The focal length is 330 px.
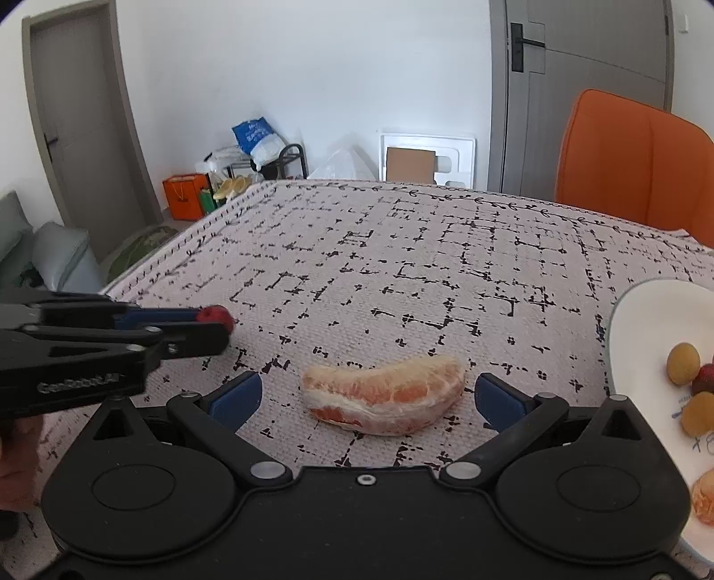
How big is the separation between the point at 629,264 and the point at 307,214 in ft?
1.096

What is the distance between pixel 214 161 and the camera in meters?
1.745

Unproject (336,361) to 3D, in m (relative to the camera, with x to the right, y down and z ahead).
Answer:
(-0.017, 0.039, 0.191)

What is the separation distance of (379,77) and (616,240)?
4.833 ft

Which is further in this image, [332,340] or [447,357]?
[332,340]

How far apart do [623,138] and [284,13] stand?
1.700m

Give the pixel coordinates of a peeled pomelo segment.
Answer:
[384, 395]

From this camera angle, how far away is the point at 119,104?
163.9 cm

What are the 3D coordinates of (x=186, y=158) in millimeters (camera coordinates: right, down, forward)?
(-1326, -1002, 2055)

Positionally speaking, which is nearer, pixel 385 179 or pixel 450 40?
pixel 450 40

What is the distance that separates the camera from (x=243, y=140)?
1.581 metres

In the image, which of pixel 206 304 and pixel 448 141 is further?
pixel 448 141

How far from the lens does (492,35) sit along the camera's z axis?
1.021 meters

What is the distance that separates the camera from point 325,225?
327 millimetres

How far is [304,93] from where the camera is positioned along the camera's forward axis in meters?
1.527

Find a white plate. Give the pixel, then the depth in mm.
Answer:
(634,321), 151 mm

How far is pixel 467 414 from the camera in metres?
0.157

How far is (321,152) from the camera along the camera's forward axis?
171.2 centimetres

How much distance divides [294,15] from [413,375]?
187.7 centimetres
